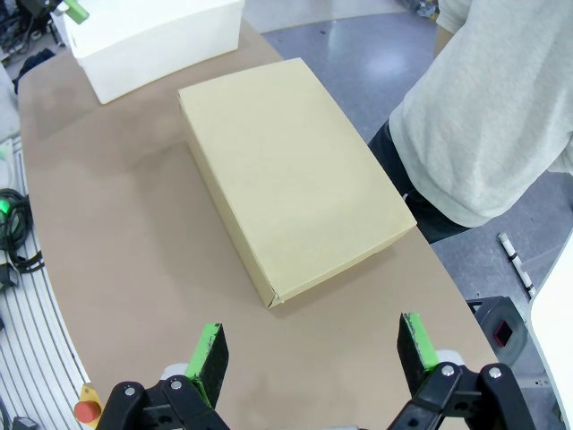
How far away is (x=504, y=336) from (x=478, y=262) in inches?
24.53

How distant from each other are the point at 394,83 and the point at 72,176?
2182 mm

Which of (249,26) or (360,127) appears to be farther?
(360,127)

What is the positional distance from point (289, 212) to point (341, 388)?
271mm

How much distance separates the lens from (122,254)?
46.5 cm

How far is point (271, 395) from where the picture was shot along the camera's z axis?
0.420 metres

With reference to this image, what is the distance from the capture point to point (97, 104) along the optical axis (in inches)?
22.27

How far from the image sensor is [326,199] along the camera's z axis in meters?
0.409

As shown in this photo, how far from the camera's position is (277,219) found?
1.281 feet

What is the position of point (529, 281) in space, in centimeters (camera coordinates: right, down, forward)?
(142.6, 34.2, 149.7)

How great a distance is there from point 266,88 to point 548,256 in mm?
1844

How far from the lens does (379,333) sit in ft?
1.546

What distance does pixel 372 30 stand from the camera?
7.723 ft

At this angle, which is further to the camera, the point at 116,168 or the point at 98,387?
the point at 116,168

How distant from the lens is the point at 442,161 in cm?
58.0

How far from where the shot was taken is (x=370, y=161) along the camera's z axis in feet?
1.443

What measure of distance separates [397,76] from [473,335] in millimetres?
2143

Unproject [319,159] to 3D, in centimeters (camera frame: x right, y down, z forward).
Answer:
(4.5, -8.6, 43.0)

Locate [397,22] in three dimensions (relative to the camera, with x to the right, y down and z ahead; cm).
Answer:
(103.7, -184.7, 247.4)

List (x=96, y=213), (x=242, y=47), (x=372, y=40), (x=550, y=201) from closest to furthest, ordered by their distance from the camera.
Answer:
(x=96, y=213) → (x=242, y=47) → (x=550, y=201) → (x=372, y=40)

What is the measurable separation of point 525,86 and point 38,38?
345.7cm

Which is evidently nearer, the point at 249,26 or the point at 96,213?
the point at 96,213

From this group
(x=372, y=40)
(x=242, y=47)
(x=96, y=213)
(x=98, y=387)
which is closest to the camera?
(x=98, y=387)
